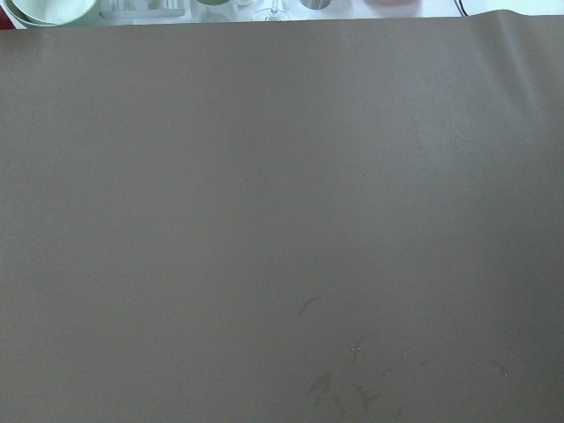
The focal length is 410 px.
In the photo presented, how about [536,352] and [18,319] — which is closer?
[18,319]

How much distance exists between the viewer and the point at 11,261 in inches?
16.33

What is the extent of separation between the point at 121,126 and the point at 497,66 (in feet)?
1.64

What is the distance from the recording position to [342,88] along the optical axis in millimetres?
524

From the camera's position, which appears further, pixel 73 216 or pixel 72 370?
pixel 73 216

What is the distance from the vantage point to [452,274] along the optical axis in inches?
17.93

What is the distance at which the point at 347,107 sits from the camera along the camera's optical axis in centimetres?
51.5

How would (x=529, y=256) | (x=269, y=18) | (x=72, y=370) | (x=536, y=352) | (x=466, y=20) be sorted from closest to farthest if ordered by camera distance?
(x=72, y=370)
(x=536, y=352)
(x=529, y=256)
(x=466, y=20)
(x=269, y=18)

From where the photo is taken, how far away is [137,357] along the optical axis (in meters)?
0.40

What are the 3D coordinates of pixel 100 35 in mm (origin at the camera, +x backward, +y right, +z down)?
(-516, -230, -225)

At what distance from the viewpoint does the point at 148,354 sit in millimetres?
398

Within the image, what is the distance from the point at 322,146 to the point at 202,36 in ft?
0.71

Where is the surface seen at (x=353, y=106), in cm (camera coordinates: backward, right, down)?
(-51.7, 9.0, -13.6)

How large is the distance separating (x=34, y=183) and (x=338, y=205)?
33.5 cm

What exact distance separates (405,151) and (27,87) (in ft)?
1.50

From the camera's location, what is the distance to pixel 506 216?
19.11 inches

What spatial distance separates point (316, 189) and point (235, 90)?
0.534 feet

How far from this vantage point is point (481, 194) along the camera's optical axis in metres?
0.49

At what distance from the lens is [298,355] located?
41.2 centimetres

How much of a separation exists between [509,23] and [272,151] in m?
0.41

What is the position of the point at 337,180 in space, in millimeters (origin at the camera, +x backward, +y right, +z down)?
(-480, 65, -40)

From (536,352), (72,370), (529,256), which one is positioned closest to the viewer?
(72,370)

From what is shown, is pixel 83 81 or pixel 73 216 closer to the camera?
pixel 73 216
